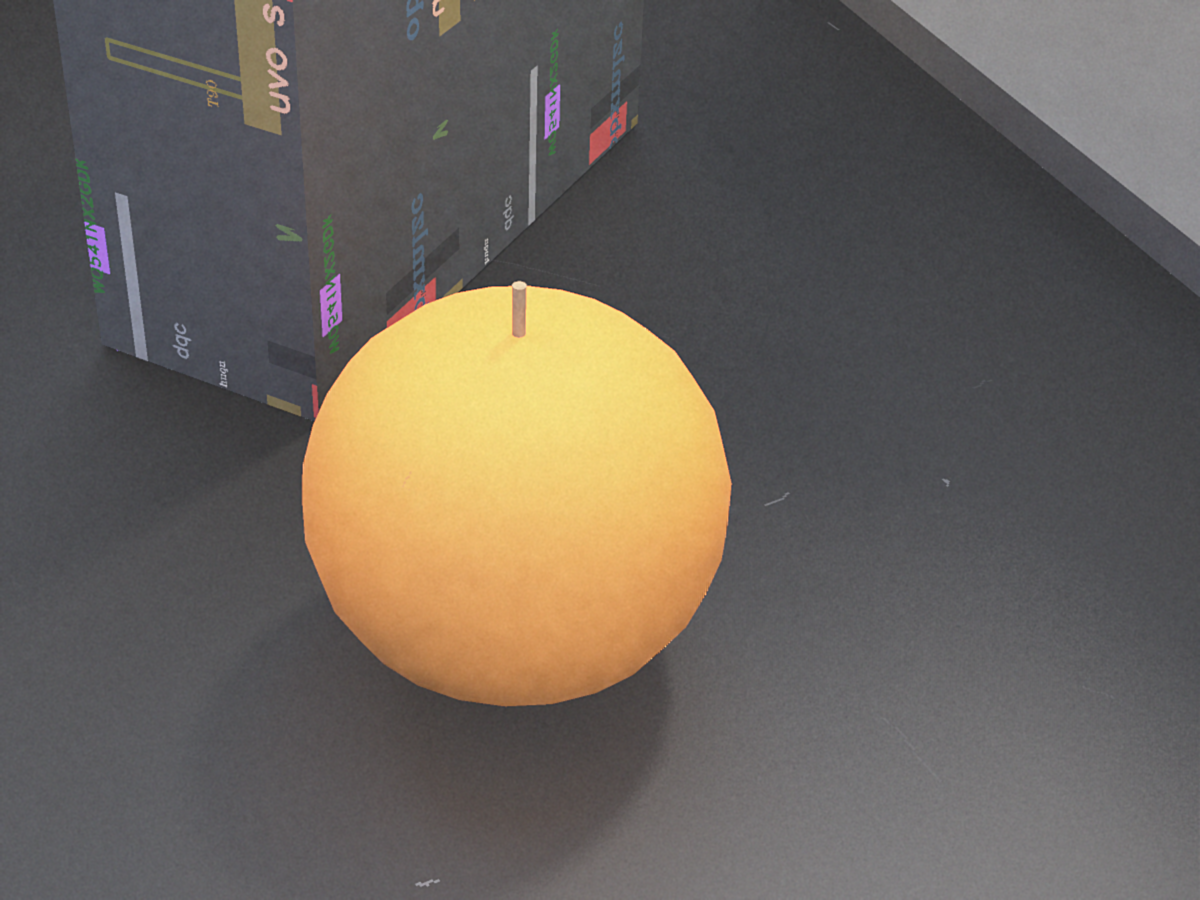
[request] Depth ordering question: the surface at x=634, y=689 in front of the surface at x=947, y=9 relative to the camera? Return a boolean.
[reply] True
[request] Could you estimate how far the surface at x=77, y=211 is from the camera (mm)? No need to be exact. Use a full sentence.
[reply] The surface at x=77, y=211 sits 528 mm from the camera.
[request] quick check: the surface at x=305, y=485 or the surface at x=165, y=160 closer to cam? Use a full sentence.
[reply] Between the surface at x=165, y=160 and the surface at x=305, y=485, the nearer to the camera turns out to be the surface at x=305, y=485.
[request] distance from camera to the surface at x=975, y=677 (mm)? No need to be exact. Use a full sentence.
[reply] The z-distance from the camera to the surface at x=975, y=677 is 404 mm.
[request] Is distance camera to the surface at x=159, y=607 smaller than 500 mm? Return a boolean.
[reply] True
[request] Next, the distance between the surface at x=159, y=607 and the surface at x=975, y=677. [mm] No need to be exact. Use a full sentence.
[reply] Taking depth into account, the surface at x=159, y=607 and the surface at x=975, y=677 are 163 mm apart.
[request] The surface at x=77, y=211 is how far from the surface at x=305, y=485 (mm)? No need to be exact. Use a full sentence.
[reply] The distance of the surface at x=305, y=485 from the surface at x=77, y=211 is about 187 mm.
